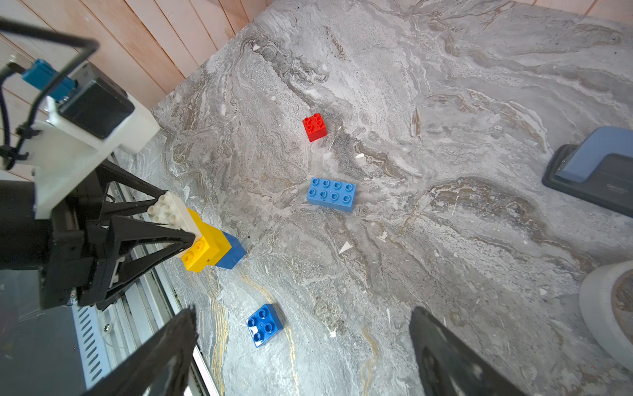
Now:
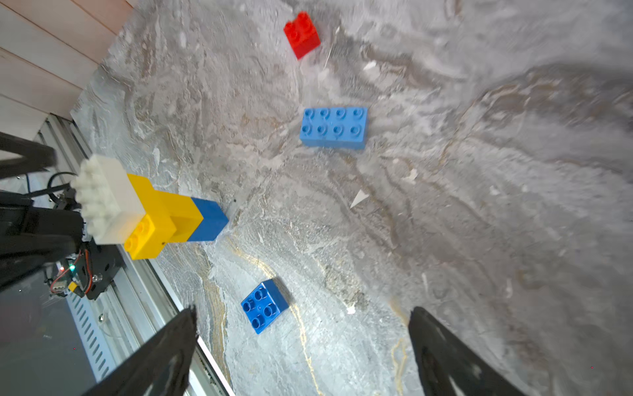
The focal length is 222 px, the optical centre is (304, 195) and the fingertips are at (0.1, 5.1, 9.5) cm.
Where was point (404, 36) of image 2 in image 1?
[383, 141]
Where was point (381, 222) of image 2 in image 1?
[360, 267]
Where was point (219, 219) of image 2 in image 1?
[239, 250]
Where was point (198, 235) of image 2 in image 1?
[225, 260]
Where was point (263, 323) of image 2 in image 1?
[262, 338]
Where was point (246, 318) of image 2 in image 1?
[246, 335]
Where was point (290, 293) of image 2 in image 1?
[286, 317]
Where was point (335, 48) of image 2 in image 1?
[337, 139]
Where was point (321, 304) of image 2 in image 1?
[309, 328]
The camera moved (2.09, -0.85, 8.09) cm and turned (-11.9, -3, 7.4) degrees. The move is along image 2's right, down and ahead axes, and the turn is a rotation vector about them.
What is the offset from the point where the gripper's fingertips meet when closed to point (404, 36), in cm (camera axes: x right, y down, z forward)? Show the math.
Match in image 1: (383, 141)
Lens distortion: small, but non-square pixels can throw off triangulation
Depth by eye ≈ 22.9 cm
Right of the camera ≈ 10.4 cm
Down from the camera ≈ -15.3 cm
Offset = (right, down, depth) - fingertips = (10.4, -15.3, 22.9) - (0.1, 5.1, 9.5) = (10.3, -20.4, 13.4) cm
Between the fingers? no
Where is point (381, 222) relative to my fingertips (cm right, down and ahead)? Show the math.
Match in image 1: (360, 267)
Lens distortion: small, but non-square pixels can throw off triangulation
Depth by eye ≈ 20.5 cm
Right of the camera = (x - centre x) × depth / focal length = (381 - 304) × 20.5 / 222 = 7.1 cm
Down from the camera = (y - centre y) × depth / focal length = (222 - 195) × 20.5 / 222 = 2.5 cm
Offset = (right, down, depth) - fingertips = (7.1, 2.5, 20.5) - (0.1, 5.1, 9.5) = (7.0, -2.6, 11.0) cm
Between the fingers? no
